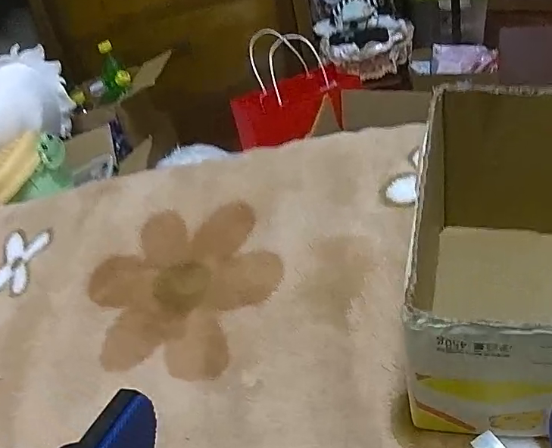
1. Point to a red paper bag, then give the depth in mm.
(285, 106), 798 mm
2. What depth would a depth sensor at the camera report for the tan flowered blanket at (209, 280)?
About 325 mm
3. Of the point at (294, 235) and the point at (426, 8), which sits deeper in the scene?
The point at (426, 8)
